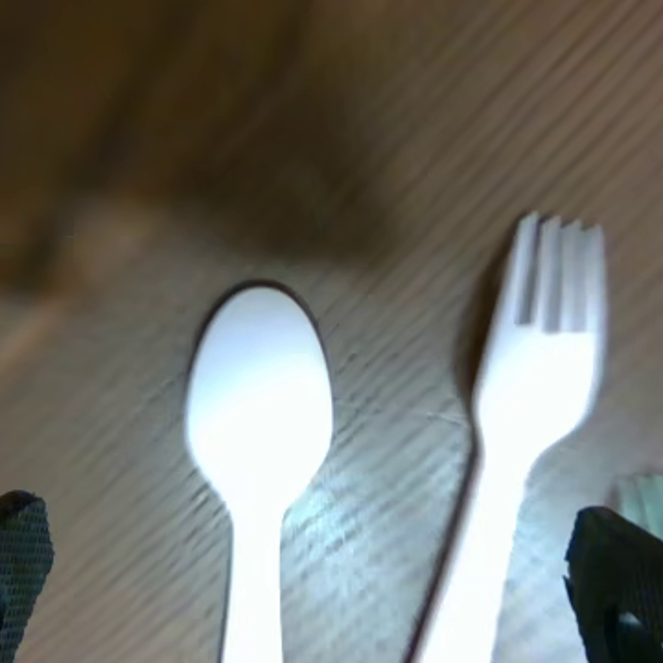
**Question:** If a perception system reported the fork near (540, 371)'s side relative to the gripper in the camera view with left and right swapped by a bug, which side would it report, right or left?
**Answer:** left

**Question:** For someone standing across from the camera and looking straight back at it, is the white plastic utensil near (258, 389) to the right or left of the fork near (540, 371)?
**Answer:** right

